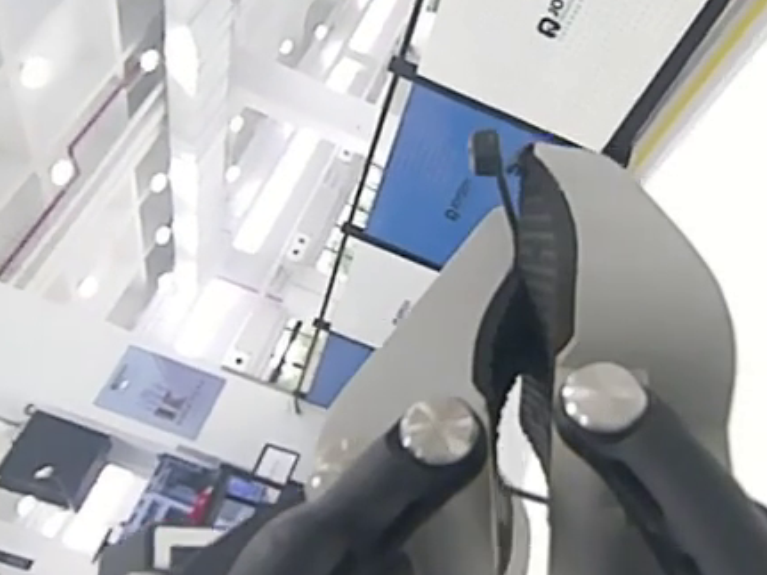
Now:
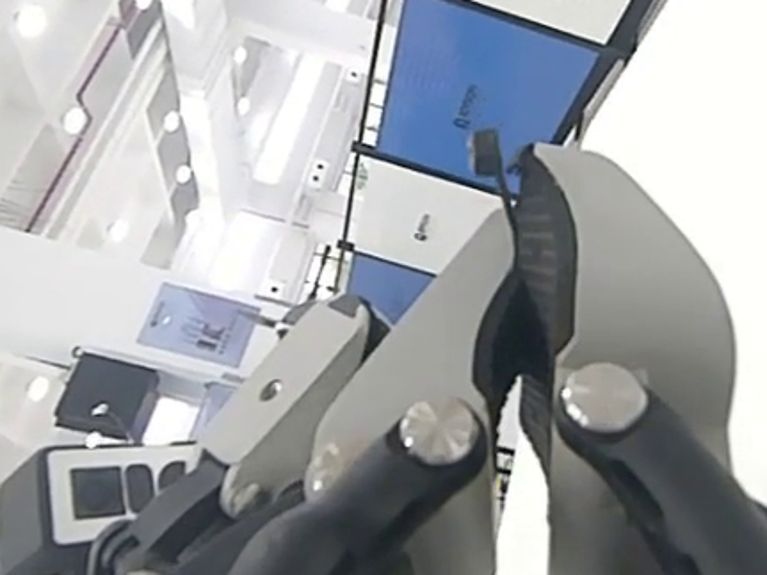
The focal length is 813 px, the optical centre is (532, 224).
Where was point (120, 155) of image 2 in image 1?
[101, 211]
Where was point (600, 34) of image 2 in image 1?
[595, 142]
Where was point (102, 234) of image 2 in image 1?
[71, 288]
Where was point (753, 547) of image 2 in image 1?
on the gripper
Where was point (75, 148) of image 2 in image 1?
[58, 200]
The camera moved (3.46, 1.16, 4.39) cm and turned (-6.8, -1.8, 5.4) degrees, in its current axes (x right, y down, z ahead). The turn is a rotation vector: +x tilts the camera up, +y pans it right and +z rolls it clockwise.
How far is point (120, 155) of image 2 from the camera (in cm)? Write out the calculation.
In image 1: (101, 211)
Lens distortion: too large to triangulate
Estimated depth ≈ 663.7 cm
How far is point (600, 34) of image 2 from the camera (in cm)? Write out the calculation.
In image 1: (595, 142)
Lens distortion: small
Corrected for the turn = (595, 142) rotated by (6.8, 1.8, -5.4) degrees = (609, 36)
Parallax in x = 609 - 600 = 9 px, too small to triangulate
Estimated depth ≈ 314.7 cm
